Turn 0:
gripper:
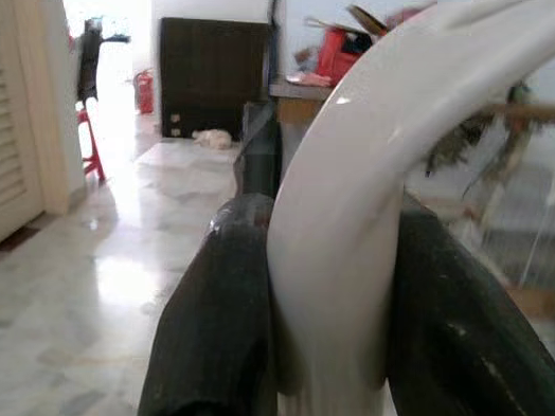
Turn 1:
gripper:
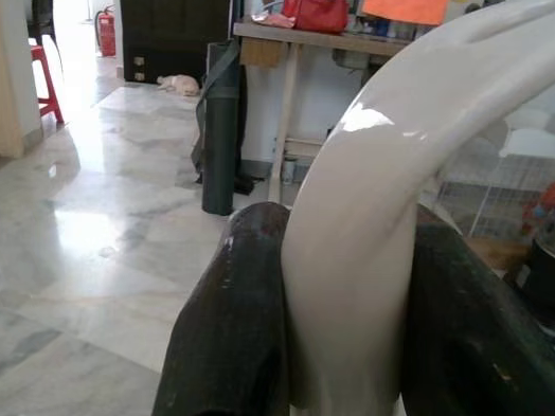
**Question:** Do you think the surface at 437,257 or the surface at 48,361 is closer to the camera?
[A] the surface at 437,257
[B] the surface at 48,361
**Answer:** [A]

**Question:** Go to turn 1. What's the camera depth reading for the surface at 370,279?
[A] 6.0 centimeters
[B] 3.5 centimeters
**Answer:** [A]

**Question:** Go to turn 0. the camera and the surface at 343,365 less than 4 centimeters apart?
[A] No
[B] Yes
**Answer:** [A]

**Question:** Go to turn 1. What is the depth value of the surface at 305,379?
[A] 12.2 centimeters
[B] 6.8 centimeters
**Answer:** [B]

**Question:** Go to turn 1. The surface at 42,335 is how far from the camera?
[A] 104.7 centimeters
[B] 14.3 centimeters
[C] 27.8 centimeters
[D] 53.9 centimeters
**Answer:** [A]

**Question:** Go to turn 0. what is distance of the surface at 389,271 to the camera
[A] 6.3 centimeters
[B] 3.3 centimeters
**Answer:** [A]

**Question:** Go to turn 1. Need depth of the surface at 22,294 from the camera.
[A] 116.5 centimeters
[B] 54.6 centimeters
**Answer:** [A]

